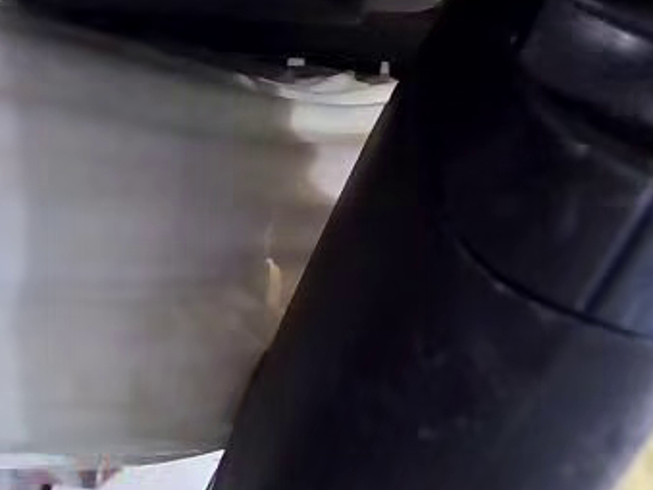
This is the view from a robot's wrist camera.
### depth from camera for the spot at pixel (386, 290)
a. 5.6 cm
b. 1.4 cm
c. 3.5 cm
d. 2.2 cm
a

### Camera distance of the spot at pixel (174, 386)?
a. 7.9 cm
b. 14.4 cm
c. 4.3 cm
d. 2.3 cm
a

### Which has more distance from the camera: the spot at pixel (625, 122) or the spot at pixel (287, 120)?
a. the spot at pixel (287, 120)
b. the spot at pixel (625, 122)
a

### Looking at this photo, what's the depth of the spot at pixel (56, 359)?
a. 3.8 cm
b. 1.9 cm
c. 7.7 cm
c

